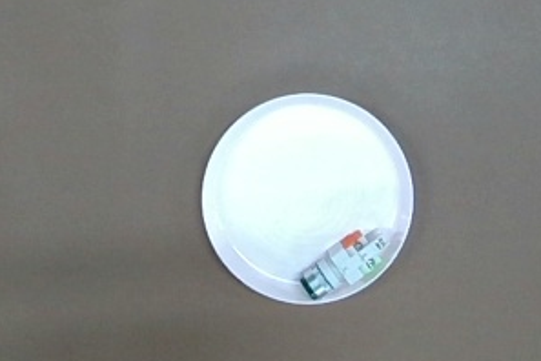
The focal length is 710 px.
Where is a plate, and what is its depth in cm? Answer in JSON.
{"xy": [286, 179], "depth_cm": 63.0}
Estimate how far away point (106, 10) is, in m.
0.63
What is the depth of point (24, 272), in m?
0.64
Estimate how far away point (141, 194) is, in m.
0.64
